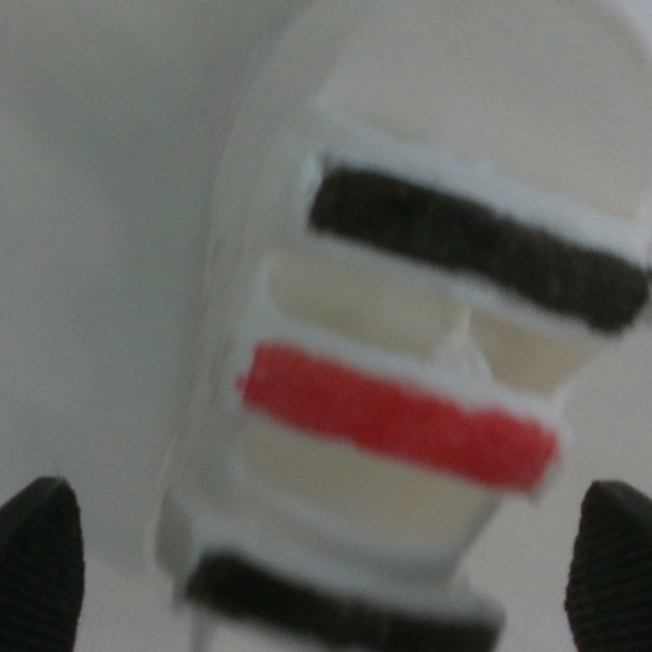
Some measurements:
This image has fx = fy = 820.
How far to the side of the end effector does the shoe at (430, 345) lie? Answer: Right: 0.013 m
